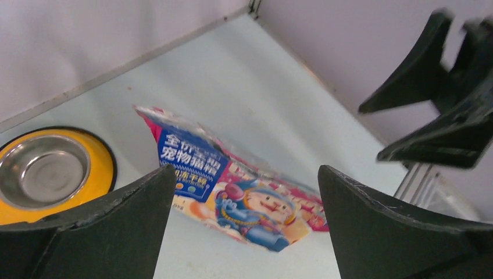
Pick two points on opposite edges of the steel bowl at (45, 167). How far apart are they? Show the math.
Physical size ~ 13.4 cm
Edges: (45, 135), (45, 208)
Apparent size = 208 - 135 = 73 px
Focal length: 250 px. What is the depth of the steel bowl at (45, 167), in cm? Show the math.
Depth = focal length * physical size / apparent size = 250 * 13.4 / 73 = 45.9 cm
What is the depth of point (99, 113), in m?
0.551
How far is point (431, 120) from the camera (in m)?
0.695
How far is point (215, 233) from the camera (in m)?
0.521
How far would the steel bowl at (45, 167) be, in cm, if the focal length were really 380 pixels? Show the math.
Depth = focal length * physical size / apparent size = 380 * 13.4 / 73 = 69.8 cm
